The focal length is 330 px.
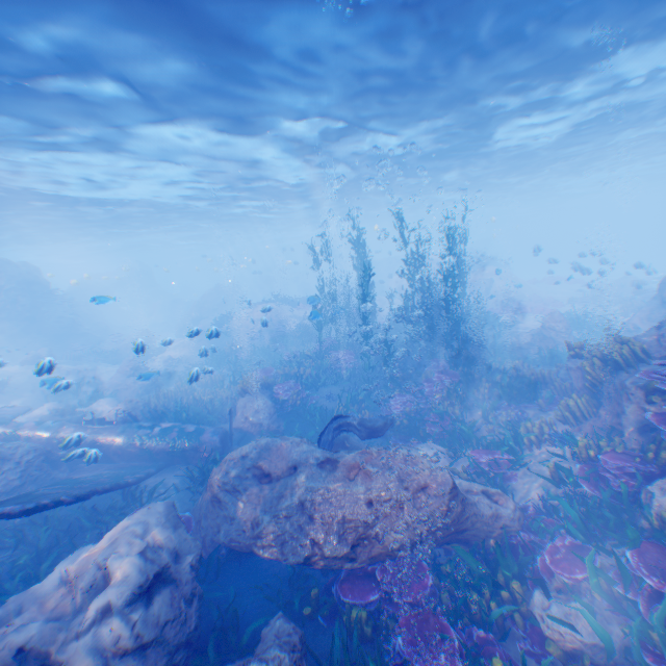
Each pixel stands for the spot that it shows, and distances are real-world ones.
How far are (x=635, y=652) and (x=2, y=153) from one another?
2460 cm

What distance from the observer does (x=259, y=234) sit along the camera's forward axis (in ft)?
181

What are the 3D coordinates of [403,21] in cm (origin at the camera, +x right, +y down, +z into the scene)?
(204, -904, 966)

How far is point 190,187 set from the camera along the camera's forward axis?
2362cm

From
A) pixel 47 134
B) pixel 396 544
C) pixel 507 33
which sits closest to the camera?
pixel 396 544

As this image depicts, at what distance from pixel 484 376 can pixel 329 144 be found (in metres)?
14.7

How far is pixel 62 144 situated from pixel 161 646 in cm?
1868

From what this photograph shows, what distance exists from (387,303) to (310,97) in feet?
83.8

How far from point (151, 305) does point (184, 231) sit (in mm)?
11609

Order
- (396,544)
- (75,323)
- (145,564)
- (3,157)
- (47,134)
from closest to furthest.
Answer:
(145,564) < (396,544) < (47,134) < (3,157) < (75,323)

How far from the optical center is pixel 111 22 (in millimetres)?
8406

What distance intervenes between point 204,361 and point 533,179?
38.5 metres

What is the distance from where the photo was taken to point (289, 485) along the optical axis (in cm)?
725

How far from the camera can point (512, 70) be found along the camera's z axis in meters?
13.1

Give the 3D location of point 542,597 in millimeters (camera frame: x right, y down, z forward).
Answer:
(3328, 4203, 5285)

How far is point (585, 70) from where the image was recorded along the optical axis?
13820 mm

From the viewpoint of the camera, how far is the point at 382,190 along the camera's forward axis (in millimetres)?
32688

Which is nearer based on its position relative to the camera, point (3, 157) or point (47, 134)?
point (47, 134)

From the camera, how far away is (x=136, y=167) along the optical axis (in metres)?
18.4

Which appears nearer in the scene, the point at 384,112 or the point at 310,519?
the point at 310,519

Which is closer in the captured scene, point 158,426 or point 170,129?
point 158,426

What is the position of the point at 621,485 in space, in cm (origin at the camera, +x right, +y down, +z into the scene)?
(543, 287, 627)

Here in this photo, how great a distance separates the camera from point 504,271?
115ft
